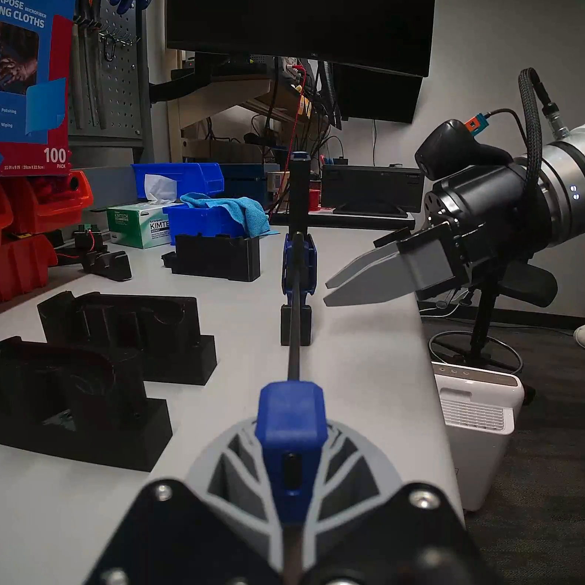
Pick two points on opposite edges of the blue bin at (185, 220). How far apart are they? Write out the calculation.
True size: about 12.4 cm
Edge pixels: (169, 225), (232, 218)
Apparent size = sqrt((232 - 169)^2 + (225 - 218)^2) = 63 px
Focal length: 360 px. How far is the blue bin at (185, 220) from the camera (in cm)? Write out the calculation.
Distance = focal length * true size / apparent size = 360 * 12.4 / 63 = 70.9 cm
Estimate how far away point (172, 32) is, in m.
0.601
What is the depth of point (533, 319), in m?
2.498
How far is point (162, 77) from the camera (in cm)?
99.8
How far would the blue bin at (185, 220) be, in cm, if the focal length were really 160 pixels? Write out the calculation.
Distance = focal length * true size / apparent size = 160 * 12.4 / 63 = 31.5 cm
